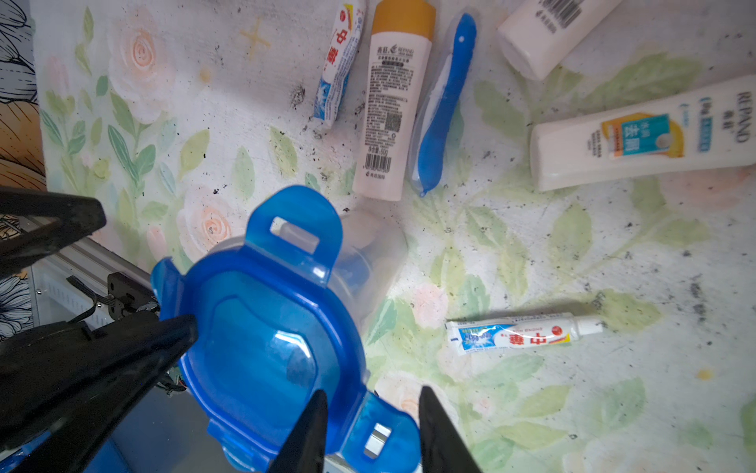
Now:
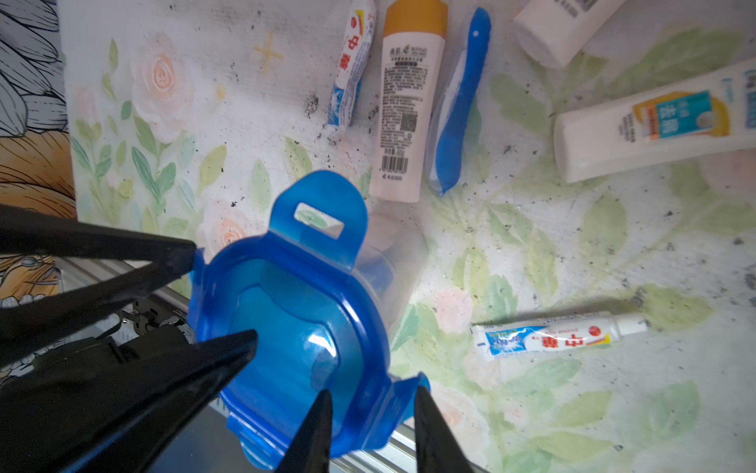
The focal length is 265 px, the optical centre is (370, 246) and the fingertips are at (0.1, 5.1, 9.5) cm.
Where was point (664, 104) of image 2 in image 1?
[628, 124]
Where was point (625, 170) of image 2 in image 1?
[592, 182]
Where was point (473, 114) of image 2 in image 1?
[456, 118]
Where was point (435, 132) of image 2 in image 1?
[418, 133]
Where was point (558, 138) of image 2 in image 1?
[534, 148]
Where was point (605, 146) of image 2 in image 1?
[575, 159]
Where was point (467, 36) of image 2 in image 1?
[453, 41]
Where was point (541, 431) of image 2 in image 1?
[506, 420]
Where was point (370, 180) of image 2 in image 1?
[354, 176]
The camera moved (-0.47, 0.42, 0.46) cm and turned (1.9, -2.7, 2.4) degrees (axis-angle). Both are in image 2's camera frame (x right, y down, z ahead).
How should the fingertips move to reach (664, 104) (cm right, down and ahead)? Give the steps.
In image 1: (628, 124)
Lens distortion: small
Corrected for the turn = (628, 124) rotated by (-1.9, 2.7, -2.4) degrees = (644, 118)
Shift in x = 644 - 664 = -20 px
Pixels from centre = 644 - 370 = 274 px
Depth = (focal length * move right - pixels from centre * move ahead) / shift = (265 * (-0.47) - 274 * 0.46) / (-20) = (-124.55 - 126.04) / (-20) = -250.59 / (-20) = 12.5 cm
Right of the camera ~ 13.9 cm
Down from the camera ~ -6.2 cm
Offset = (right, down, depth) - fingertips = (13.9, -6.2, 12.5) - (0.1, 5.1, 9.5) = (13.8, -11.3, 3.0) cm
Between the fingers? no
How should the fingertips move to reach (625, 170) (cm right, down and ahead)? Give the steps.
In image 1: (592, 182)
Lens distortion: small, but non-square pixels can throw off triangulation
Depth ~ 15.1 cm
Right of the camera ~ 14.5 cm
Down from the camera ~ -4.1 cm
Offset = (right, down, depth) - fingertips = (14.5, -4.1, 15.1) - (0.1, 5.1, 9.5) = (14.4, -9.2, 5.6) cm
Between the fingers? no
